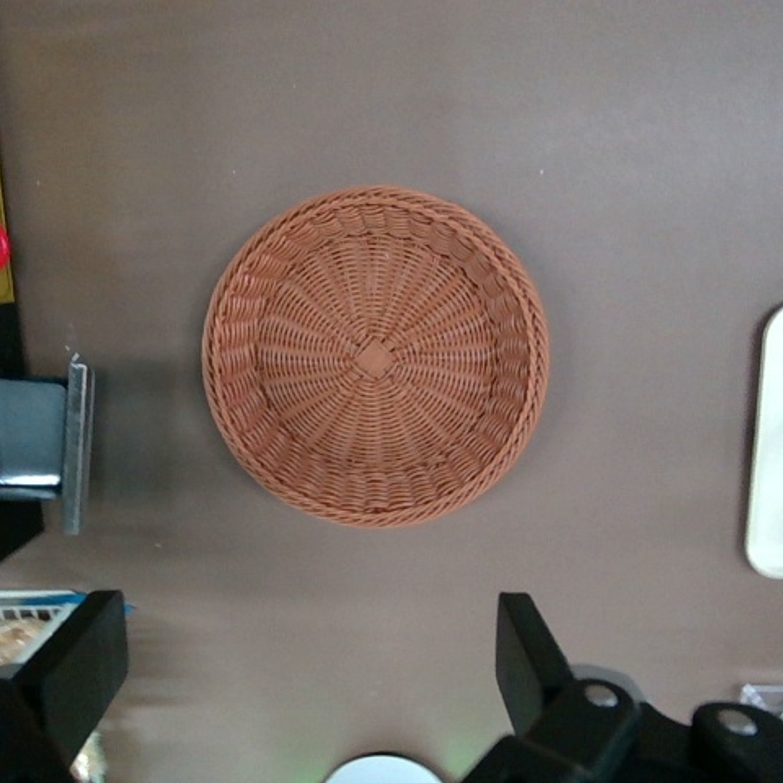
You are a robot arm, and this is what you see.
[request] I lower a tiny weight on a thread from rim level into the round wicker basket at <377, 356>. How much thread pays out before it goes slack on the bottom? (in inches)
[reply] 1.7
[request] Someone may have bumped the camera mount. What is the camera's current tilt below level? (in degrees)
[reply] 76
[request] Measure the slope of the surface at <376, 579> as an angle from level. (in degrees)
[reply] 0
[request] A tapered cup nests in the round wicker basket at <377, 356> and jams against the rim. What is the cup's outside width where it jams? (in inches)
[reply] 10.8
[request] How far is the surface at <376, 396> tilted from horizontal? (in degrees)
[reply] 1
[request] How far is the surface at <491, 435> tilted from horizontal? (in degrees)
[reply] 56
